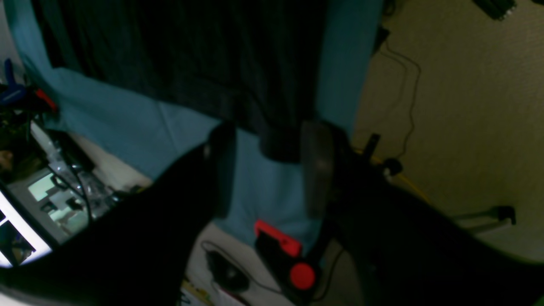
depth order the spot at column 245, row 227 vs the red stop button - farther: The spot at column 245, row 227
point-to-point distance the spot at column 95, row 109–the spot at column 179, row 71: 12 inches
